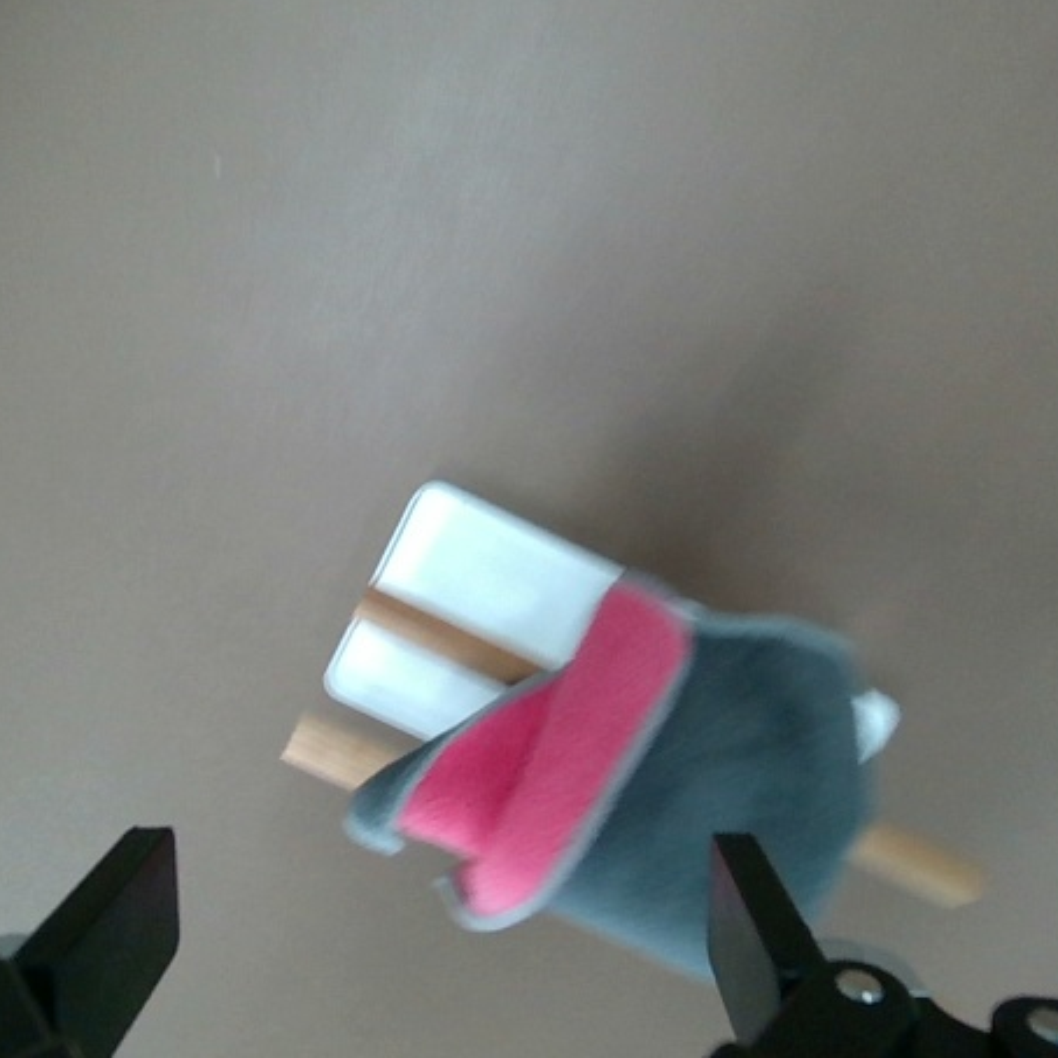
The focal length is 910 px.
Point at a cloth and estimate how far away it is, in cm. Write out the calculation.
Pixel: (690, 725)
Edges: (453, 729), (858, 829)
Span in pixels = √((858 − 453)² + (829 − 729)²) = 417 px
Actual span ≈ 14.0 cm
Distance = focal length × actual span / span in pixels = 910 × 14.0 / 417 = 30.6 cm
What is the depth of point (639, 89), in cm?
36.2
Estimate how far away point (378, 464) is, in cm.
38.5
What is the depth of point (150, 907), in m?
0.139
